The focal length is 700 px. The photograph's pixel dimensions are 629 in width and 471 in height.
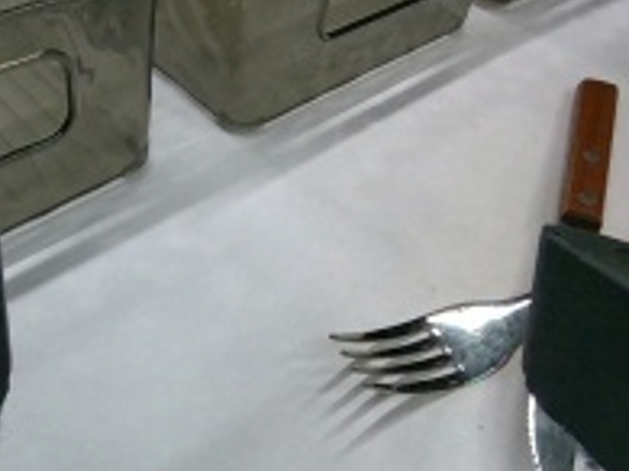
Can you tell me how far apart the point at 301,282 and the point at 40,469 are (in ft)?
0.312

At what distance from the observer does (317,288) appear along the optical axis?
22.3cm

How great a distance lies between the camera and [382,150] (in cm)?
27.6

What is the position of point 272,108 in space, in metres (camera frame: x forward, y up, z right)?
(0.267, 0.049, -0.017)

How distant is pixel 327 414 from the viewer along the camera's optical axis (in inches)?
7.61

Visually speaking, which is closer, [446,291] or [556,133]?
[446,291]

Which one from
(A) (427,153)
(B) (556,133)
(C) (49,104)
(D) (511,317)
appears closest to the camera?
(D) (511,317)

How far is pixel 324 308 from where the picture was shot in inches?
8.59

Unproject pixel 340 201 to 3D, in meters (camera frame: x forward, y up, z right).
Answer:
(0.252, 0.012, 0.008)

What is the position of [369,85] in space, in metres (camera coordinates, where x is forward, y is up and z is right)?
(0.303, 0.064, 0.022)

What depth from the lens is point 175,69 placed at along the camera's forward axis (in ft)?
0.892

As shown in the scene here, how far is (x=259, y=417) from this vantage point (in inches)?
7.42

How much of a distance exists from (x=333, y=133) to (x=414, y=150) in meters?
0.032

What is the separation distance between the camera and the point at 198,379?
19.2cm

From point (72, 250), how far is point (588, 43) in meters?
0.274

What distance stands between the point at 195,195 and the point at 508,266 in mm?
108

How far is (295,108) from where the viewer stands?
28.0 centimetres

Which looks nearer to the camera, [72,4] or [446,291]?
[72,4]

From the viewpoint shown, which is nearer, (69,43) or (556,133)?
(69,43)

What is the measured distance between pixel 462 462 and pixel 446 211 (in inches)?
3.76

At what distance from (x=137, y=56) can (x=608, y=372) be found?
16.2cm

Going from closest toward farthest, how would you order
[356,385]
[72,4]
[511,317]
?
[72,4], [356,385], [511,317]

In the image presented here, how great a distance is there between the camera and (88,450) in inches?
6.77
